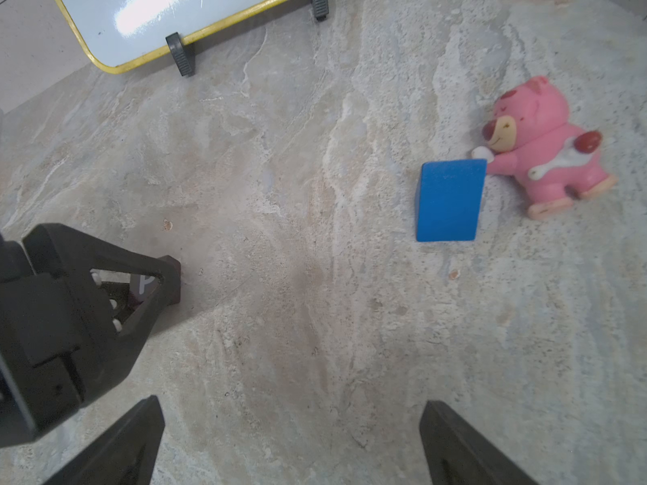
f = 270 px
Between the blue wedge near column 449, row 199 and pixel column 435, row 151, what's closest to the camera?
The blue wedge near column 449, row 199
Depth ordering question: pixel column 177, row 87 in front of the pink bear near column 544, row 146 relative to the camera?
Nope
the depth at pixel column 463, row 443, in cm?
7.6 centimetres
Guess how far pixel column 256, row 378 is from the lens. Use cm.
15.1 centimetres
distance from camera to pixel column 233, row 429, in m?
0.142 metres
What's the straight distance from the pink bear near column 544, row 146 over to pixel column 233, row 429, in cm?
21.1 centimetres
